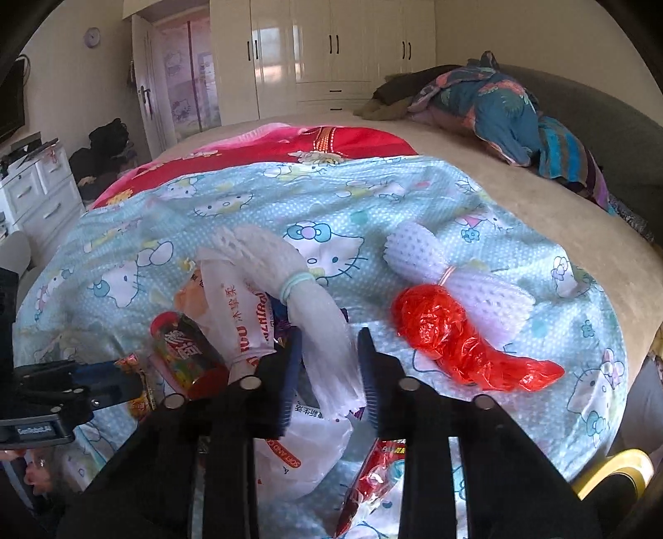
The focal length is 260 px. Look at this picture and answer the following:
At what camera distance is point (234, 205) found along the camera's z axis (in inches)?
13.83

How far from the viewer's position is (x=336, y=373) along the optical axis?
0.356ft

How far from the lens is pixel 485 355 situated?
0.132 meters

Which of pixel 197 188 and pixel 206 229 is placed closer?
pixel 206 229

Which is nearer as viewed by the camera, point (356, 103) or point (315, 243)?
point (315, 243)

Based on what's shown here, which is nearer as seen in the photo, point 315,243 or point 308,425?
point 308,425

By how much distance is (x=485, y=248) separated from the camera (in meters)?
0.262

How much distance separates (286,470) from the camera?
8.8 centimetres

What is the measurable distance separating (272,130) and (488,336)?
80.1 cm

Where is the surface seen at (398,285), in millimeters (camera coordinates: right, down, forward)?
(67, 14, 246)

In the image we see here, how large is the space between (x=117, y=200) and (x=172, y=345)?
524 millimetres

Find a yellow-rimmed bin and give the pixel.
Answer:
(613, 473)

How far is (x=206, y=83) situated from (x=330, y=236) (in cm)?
351.3

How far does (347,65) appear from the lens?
6.388 feet

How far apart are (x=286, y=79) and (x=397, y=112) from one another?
148.0 cm

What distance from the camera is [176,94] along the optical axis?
228.5 cm

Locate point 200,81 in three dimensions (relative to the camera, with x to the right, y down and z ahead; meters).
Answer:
(-1.676, -2.464, 2.281)

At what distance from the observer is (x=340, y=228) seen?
11.90 inches

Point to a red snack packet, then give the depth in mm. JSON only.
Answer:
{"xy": [373, 477], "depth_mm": 99}

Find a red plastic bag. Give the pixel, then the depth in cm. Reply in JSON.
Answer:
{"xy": [456, 348], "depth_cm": 14.4}
